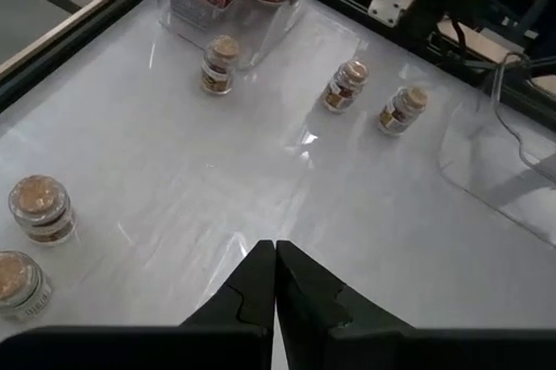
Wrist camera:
Estimate the tan-lidded jar at <222, 52>'s real width, not how big it looks in the image.
A) 3.5 cm
B) 7.2 cm
C) 1.7 cm
D) 14.6 cm
A
distance from the tan-lidded jar at <222, 52> to the round spice jar at <9, 281>?
A) 8.3 cm
B) 29.5 cm
C) 4.4 cm
D) 15.7 cm
B
The length of the tan-lidded jar at <222, 52> is what?
A) 6.6 cm
B) 4.1 cm
A
Now determine: the tan-lidded jar at <222, 52> or the round spice jar at <9, 281>, which is farther from the camera?
A) the round spice jar
B) the tan-lidded jar
B
